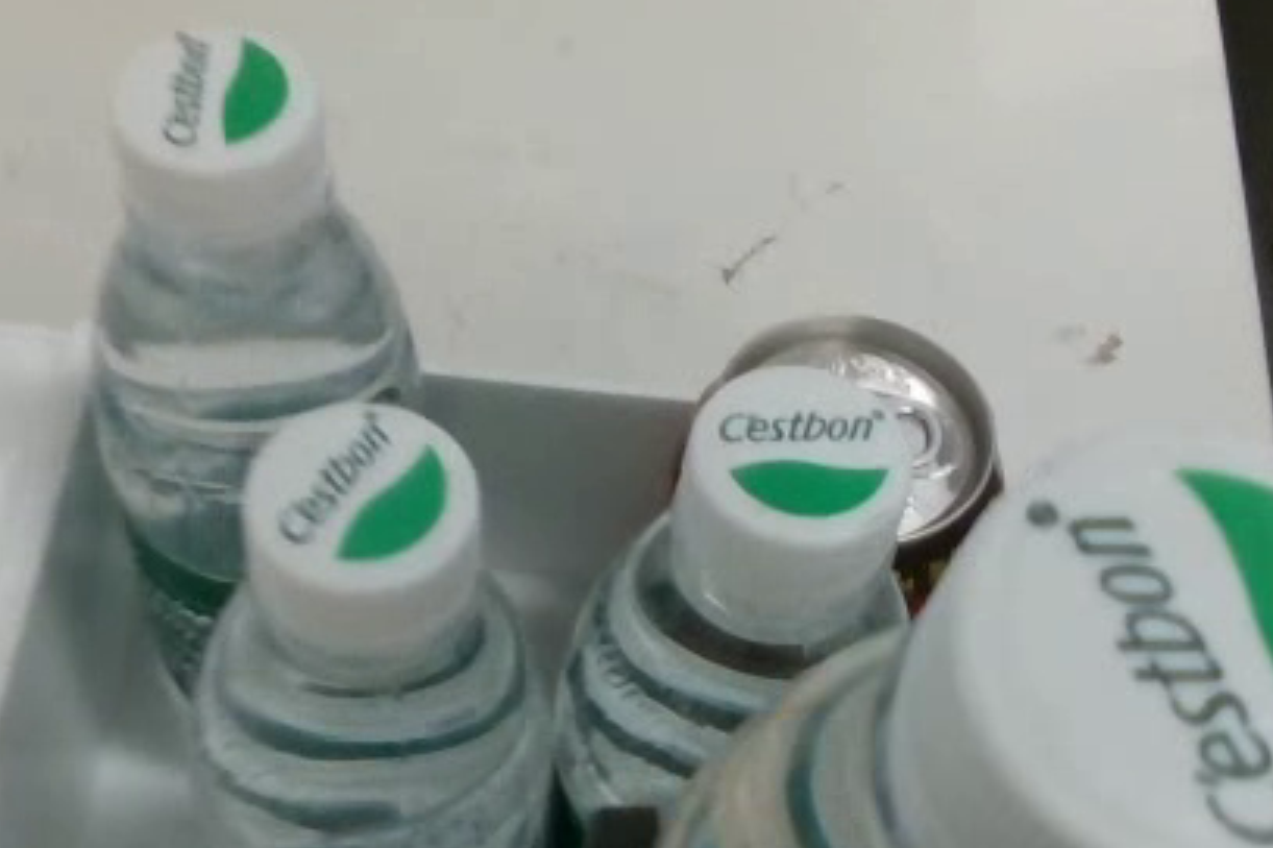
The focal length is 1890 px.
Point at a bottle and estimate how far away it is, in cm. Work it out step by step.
Position in the image: (251, 311)
Endpoints: (95, 388), (399, 301)
Apparent span = sqrt((399 - 95)^2 + (388 - 301)^2) = 316 px
Actual span ≈ 5.6 cm
Depth = focal length * actual span / apparent span = 1890 * 5.6 / 316 = 33.5 cm
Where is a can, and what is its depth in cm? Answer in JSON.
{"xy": [899, 364], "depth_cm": 35.9}
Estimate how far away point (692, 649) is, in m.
0.301
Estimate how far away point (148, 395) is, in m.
0.328
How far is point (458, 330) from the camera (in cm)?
51.4
